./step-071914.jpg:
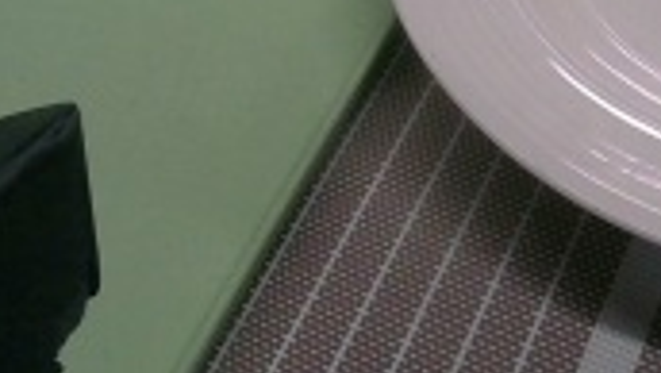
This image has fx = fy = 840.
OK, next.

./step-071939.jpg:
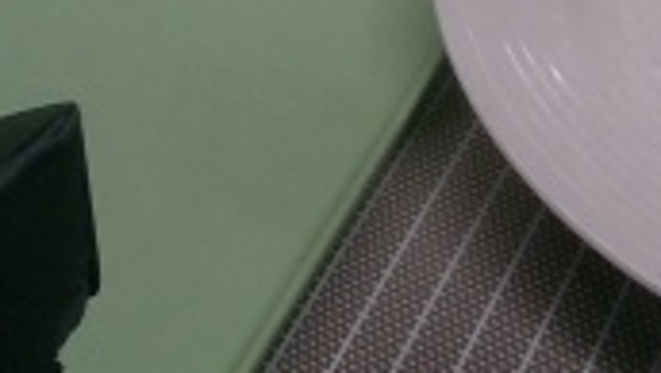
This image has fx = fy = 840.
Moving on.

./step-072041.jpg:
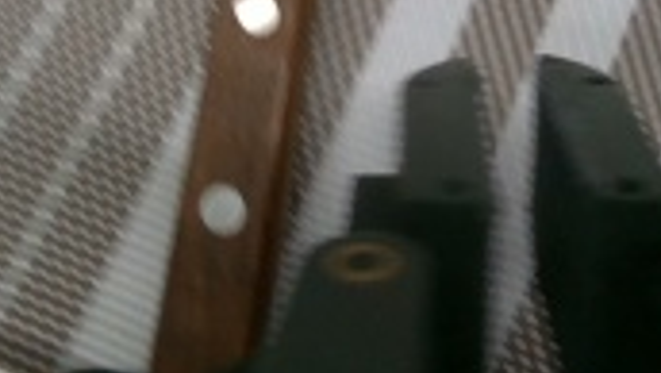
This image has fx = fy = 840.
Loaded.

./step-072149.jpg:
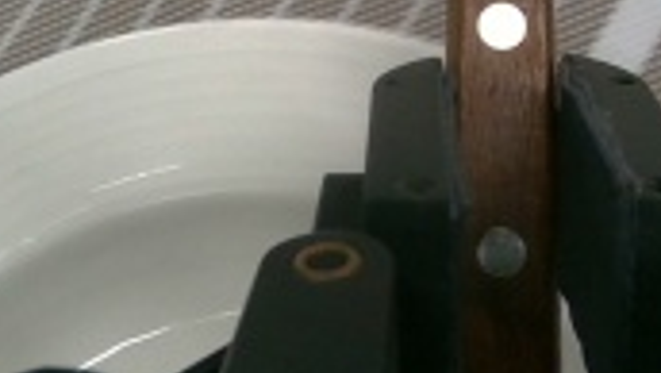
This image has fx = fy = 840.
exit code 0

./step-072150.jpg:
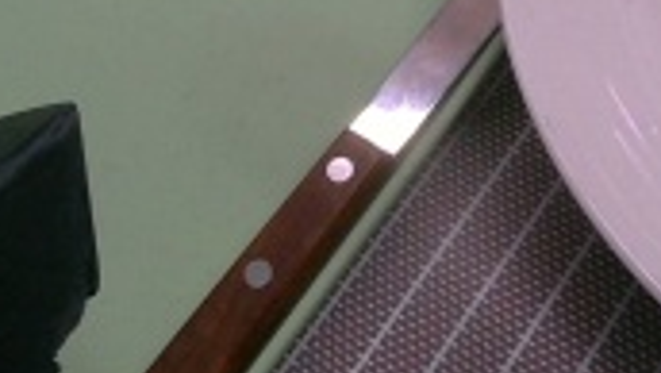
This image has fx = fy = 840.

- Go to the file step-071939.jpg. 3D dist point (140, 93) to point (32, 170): 6.2 inches.
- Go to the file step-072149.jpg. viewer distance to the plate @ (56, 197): 6.2 inches.
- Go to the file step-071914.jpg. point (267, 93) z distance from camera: 9.1 inches.
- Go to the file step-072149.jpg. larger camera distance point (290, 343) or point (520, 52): Point (520, 52).
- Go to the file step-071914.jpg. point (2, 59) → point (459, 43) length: 5.5 inches.
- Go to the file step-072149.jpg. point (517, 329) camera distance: 3.6 inches.
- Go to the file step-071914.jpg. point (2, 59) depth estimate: 9.9 inches.
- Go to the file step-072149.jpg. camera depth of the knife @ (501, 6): 3.6 inches.
